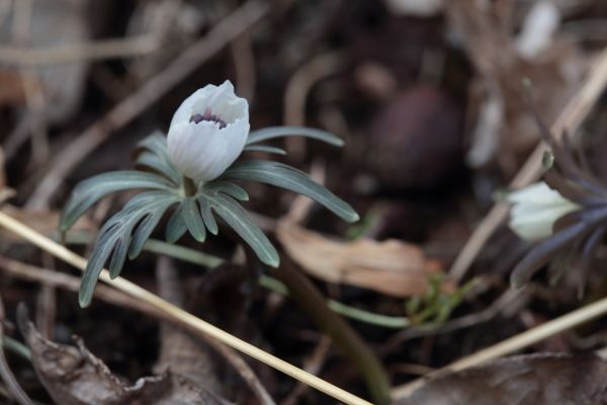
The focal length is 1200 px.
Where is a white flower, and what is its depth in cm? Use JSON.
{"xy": [208, 132], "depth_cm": 16.3}
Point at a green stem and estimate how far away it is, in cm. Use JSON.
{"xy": [262, 279], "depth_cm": 20.4}
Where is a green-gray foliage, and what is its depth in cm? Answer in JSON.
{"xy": [187, 204], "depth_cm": 16.6}
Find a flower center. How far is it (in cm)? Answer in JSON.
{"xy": [207, 117], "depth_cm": 16.9}
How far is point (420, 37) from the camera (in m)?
0.28
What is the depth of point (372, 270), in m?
0.21
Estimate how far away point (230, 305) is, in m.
0.20
